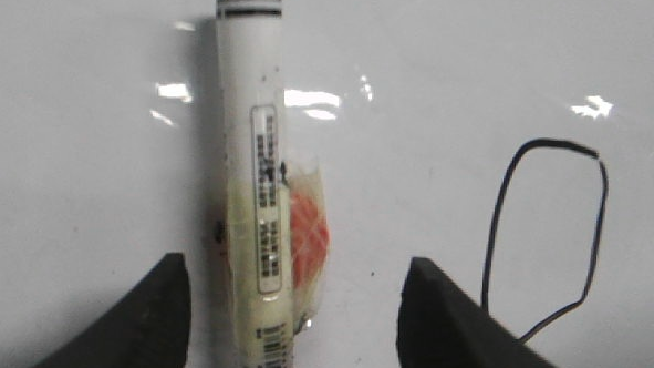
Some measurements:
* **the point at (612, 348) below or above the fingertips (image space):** below
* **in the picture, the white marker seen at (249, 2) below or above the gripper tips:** above
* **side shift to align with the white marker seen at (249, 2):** 1.0 cm left
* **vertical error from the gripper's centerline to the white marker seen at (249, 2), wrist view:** 5.8 cm up
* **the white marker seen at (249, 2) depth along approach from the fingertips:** 1.8 cm
